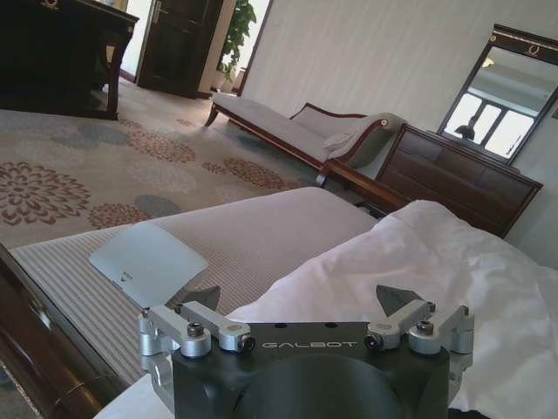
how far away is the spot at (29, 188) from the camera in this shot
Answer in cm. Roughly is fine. about 153 cm
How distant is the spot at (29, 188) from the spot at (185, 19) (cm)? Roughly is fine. about 333 cm
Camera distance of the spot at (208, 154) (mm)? about 2926 mm
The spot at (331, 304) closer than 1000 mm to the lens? yes
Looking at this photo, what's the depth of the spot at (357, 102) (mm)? about 3609 mm
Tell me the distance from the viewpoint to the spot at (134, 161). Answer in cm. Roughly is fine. about 222 cm
